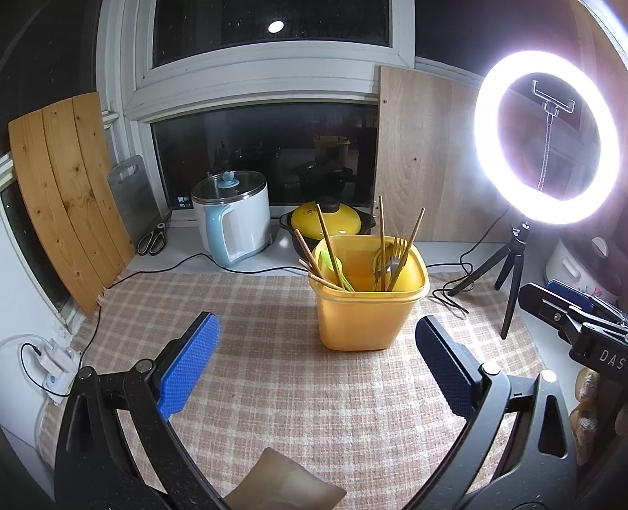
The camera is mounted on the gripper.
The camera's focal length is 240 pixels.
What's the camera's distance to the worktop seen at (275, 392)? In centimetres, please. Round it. 28 cm
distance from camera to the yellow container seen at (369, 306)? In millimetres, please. 259 mm
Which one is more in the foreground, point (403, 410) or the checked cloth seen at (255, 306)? Point (403, 410)
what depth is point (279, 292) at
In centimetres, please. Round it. 43 cm
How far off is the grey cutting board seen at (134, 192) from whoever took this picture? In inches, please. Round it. 20 in
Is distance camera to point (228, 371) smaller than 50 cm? Yes
